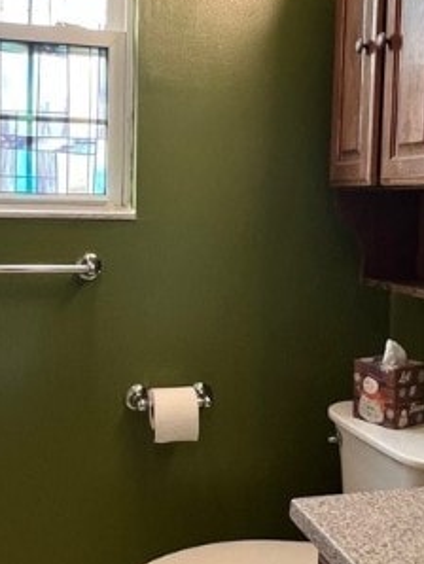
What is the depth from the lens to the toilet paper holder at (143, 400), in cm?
171.7
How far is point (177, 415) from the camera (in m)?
1.666
